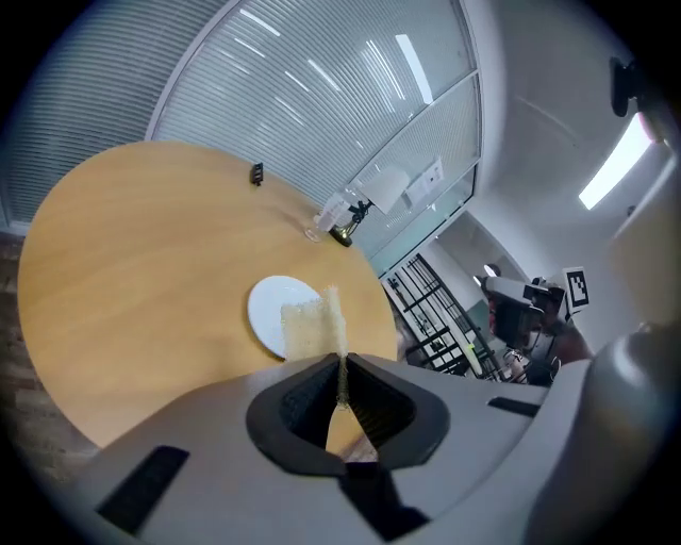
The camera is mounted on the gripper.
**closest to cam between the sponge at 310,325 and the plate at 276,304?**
the sponge

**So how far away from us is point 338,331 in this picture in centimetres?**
11.5 centimeters

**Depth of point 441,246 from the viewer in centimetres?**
413.1 centimeters

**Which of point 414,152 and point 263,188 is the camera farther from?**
point 414,152

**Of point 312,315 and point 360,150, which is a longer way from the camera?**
point 360,150

